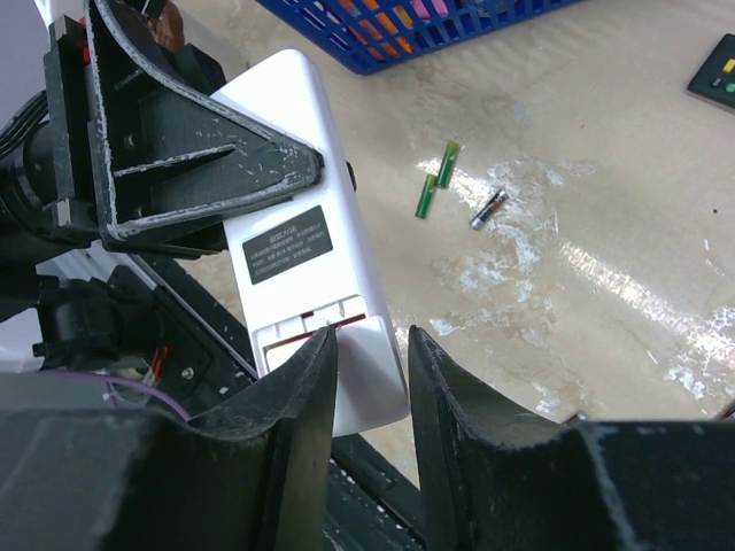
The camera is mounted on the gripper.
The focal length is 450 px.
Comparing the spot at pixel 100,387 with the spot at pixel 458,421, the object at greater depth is the spot at pixel 100,387.
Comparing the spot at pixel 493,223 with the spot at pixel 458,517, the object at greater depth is the spot at pixel 493,223.
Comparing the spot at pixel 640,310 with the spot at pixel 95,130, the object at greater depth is the spot at pixel 640,310.
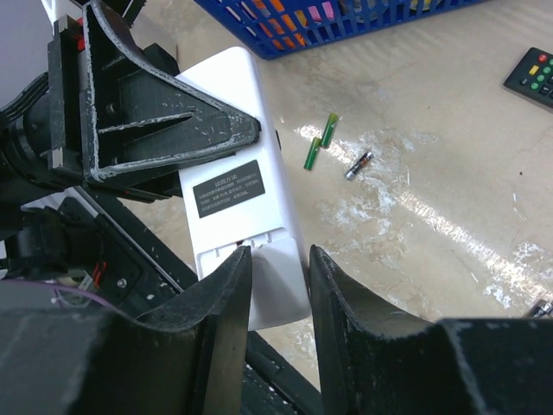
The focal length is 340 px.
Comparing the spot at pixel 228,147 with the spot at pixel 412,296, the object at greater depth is the spot at pixel 412,296.
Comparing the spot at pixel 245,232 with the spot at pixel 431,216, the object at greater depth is the spot at pixel 431,216.
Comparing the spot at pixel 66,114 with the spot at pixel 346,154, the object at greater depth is the spot at pixel 346,154.
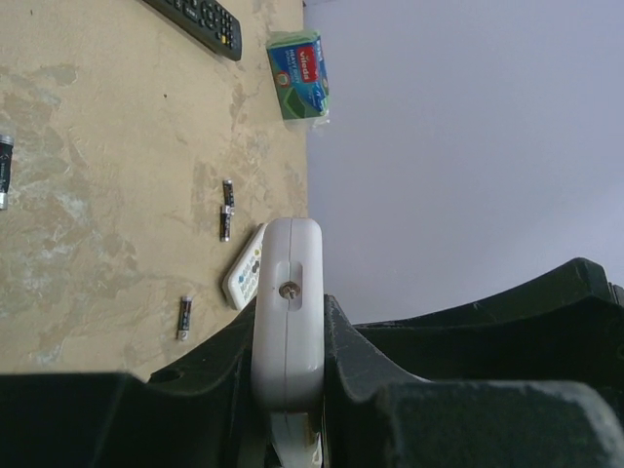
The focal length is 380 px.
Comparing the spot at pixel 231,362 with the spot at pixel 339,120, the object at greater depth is the spot at pixel 339,120.
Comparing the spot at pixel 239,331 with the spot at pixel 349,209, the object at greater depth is the spot at pixel 349,209.
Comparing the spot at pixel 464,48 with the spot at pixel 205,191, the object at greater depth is the spot at pixel 464,48.
